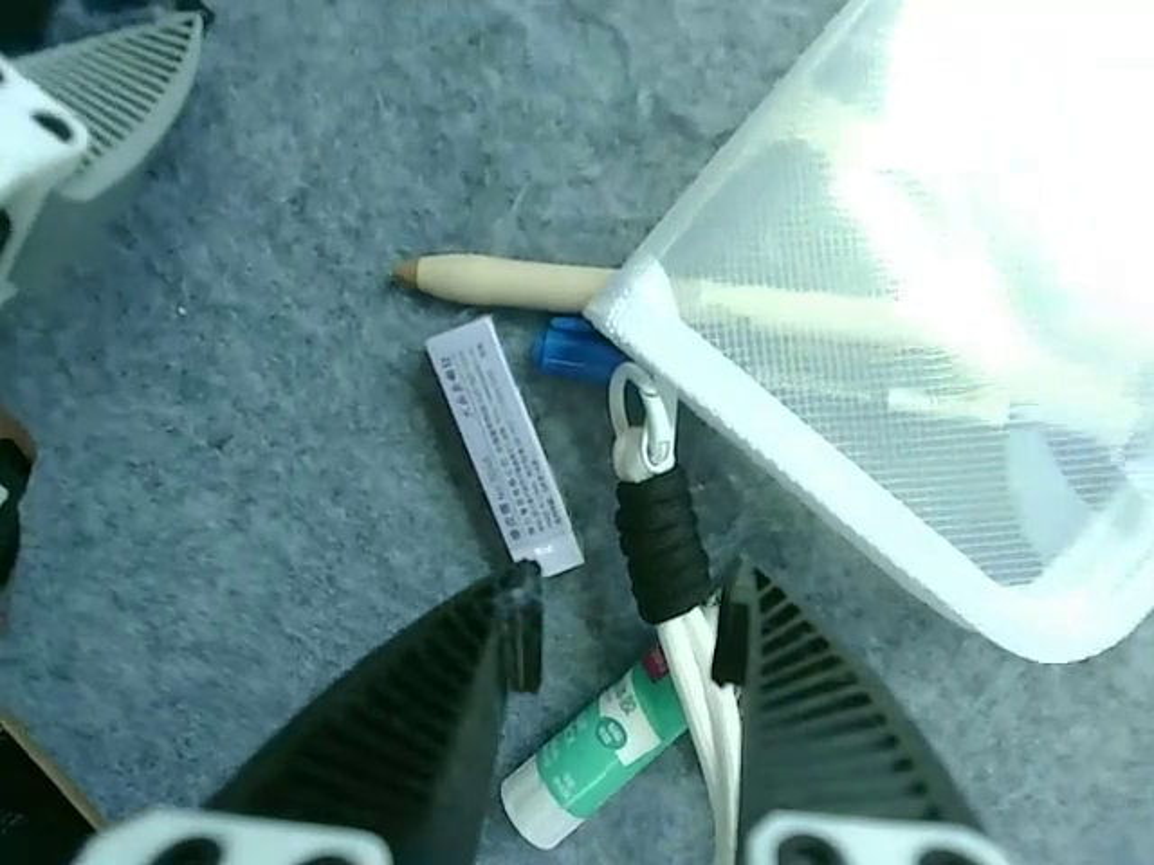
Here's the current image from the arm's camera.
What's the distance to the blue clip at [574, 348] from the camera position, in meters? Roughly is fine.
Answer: 0.18 meters from the camera.
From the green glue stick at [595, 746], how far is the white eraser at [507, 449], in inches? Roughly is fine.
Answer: About 3 inches, straight-line.
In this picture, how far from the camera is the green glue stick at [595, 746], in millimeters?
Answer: 191 millimeters from the camera.
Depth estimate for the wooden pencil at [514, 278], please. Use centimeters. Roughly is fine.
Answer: Depth: 18 centimeters.
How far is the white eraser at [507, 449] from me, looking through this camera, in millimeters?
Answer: The white eraser at [507, 449] sits about 179 millimeters away.
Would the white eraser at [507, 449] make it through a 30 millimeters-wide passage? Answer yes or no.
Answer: yes
